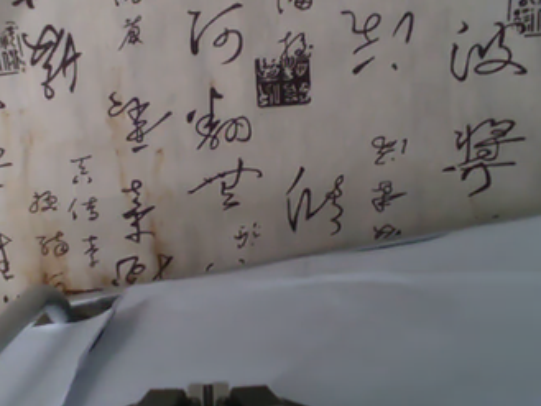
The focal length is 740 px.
Would the surface at (316, 194) be more than 20 cm from the camera in this shot?
A) Yes B) No
A

Would the surface at (214, 28) be more than 100 cm from the camera in this shot?
A) No B) Yes
A

Would the surface at (94, 23) be more than 84 cm from the camera in this shot?
A) Yes B) No
B

Would the surface at (431, 91) be more than 60 cm from the camera in this shot?
A) No B) Yes
A

Would the surface at (252, 203) be more than 20 cm from the camera in this shot?
A) Yes B) No
A

Would the surface at (208, 40) be more than 78 cm from the camera in this shot?
A) No B) Yes
A

